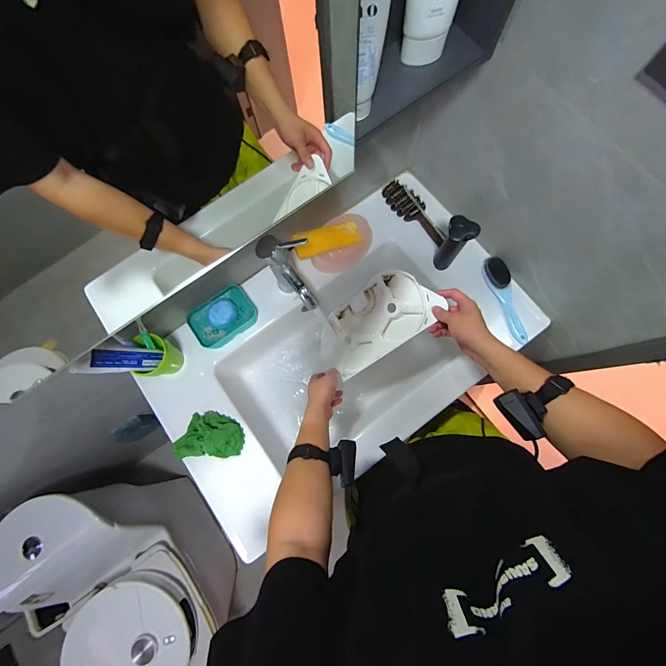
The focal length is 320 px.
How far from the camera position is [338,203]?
0.723 m

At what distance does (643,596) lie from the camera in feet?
1.116

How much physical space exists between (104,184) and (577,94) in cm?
72.6

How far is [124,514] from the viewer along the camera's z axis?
0.991 meters

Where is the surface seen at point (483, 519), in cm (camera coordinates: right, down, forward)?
(18.4, 22.8, 39.4)

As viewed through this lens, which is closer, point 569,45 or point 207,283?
point 569,45

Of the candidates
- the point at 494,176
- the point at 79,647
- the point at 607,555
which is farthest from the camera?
the point at 79,647

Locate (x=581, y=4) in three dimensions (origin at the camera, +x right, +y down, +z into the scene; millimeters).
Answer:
(268, -355, 348)

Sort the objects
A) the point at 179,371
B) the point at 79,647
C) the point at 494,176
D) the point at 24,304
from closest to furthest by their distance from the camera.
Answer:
the point at 494,176
the point at 179,371
the point at 79,647
the point at 24,304

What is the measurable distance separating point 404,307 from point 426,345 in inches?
9.28

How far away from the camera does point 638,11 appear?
31.9cm

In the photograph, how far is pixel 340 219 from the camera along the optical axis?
70.5 cm

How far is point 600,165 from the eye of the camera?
435 mm

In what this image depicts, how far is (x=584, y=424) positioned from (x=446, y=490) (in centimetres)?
19.2

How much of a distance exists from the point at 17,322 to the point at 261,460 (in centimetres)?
151.2

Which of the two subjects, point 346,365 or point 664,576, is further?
point 346,365

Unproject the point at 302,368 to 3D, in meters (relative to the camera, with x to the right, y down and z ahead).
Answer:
(-0.078, 0.090, 0.812)

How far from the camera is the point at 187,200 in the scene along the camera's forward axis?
726 mm

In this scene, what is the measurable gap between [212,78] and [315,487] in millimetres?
763

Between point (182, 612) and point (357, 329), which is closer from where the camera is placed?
point (357, 329)

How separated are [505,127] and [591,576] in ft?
2.040

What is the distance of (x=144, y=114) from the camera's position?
57.5 cm

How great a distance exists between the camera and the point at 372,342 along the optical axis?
0.669 meters
